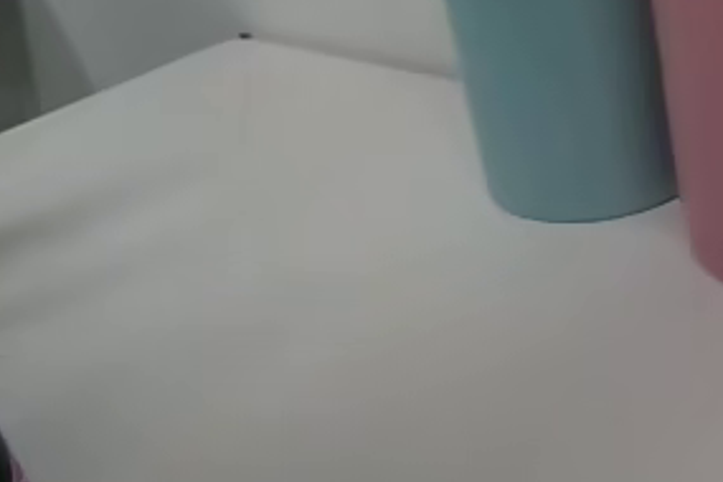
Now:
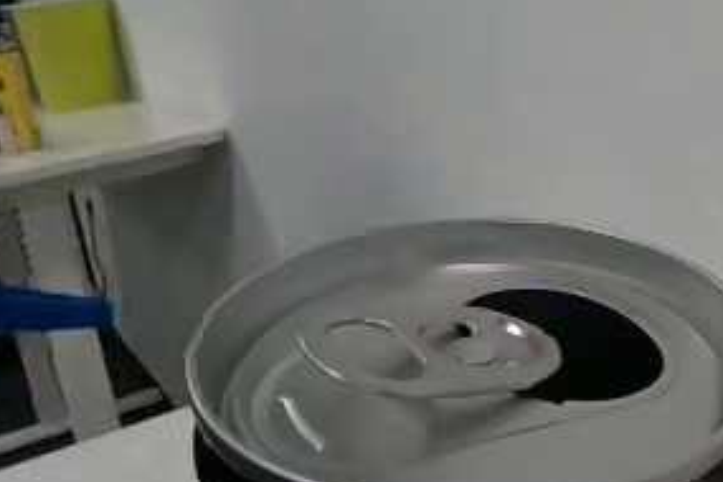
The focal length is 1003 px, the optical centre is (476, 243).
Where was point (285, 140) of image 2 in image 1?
out of view
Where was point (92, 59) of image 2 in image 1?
out of view
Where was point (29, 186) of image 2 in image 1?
out of view
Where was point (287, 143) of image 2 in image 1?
out of view
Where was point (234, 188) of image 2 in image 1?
out of view
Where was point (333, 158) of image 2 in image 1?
out of view
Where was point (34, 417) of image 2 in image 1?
out of view
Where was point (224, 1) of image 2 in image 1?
out of view
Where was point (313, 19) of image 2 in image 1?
out of view
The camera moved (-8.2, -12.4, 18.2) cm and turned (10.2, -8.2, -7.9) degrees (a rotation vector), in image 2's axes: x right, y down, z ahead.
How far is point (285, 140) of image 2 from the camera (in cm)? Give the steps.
Same point in image 1: out of view, so can't triangulate
Depth ≈ 142.0 cm
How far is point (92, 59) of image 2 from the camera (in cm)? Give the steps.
Same point in image 1: out of view, so can't triangulate
Depth ≈ 212.9 cm
